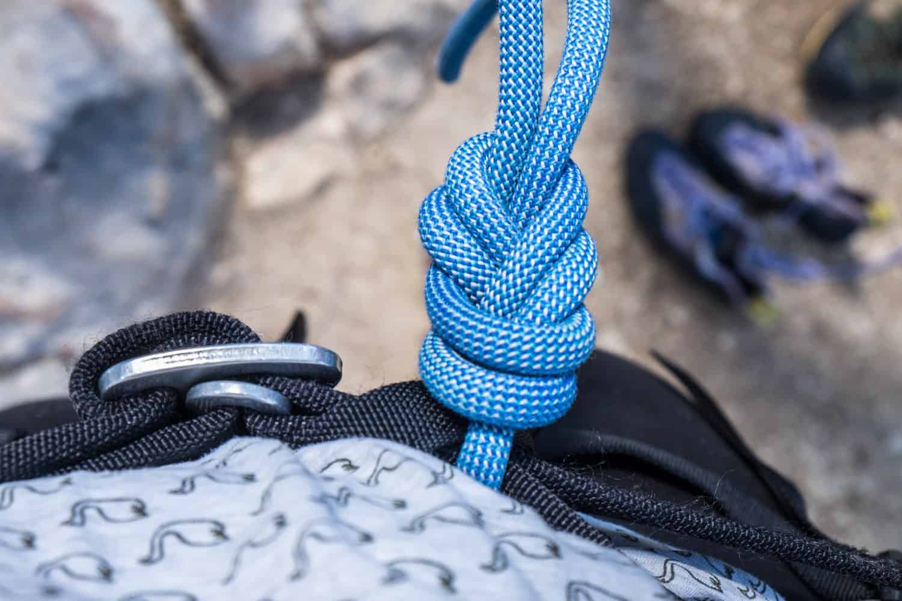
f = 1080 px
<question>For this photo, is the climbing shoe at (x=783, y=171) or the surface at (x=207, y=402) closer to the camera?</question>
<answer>the surface at (x=207, y=402)</answer>
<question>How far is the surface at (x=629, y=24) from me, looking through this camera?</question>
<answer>1.2 m</answer>
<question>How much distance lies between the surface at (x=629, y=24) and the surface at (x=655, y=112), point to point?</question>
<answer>0.1 m</answer>
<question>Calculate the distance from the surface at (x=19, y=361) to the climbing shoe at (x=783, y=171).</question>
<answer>0.8 m</answer>
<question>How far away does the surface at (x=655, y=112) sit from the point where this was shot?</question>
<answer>1.3 m</answer>
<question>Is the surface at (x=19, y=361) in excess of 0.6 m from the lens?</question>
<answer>yes</answer>
